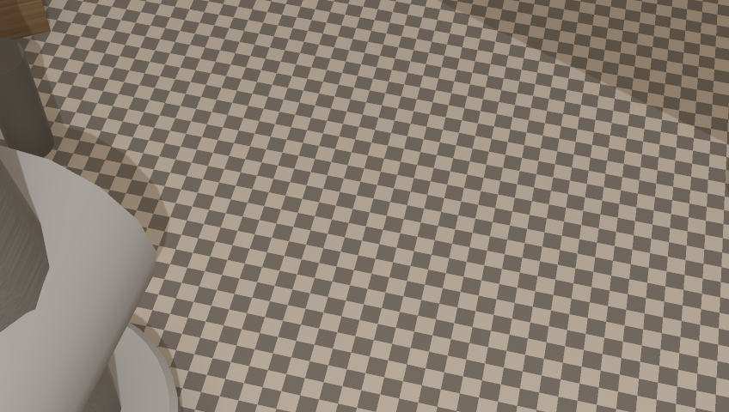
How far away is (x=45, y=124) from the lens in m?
0.684

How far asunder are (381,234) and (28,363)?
0.283 m

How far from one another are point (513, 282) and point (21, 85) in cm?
31.4

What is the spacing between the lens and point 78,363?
0.454 meters

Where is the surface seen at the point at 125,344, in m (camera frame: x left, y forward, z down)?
(0.128, 0.586, 0.074)

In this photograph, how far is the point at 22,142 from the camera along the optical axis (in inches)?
26.77

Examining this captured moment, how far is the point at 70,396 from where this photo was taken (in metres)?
0.452

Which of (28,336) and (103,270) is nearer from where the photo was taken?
(28,336)

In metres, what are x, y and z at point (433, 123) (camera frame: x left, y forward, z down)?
(-0.046, 0.723, -0.055)

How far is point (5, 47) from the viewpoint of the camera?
2.098 ft

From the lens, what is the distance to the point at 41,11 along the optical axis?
0.745 meters

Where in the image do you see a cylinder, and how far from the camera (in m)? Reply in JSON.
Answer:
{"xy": [21, 104], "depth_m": 0.654}

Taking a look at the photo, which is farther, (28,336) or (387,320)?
(387,320)

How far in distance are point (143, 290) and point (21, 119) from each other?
20.9 centimetres

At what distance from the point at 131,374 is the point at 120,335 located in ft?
0.280

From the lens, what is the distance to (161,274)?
65.2 centimetres

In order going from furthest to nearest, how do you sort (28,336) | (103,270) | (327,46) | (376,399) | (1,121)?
(327,46)
(1,121)
(376,399)
(103,270)
(28,336)

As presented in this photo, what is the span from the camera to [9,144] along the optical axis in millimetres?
686
